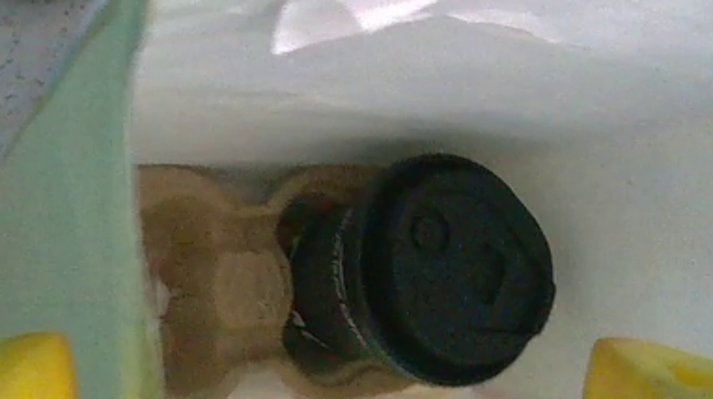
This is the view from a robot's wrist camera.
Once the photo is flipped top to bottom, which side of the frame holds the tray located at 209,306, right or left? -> Left
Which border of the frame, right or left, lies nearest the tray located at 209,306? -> Left
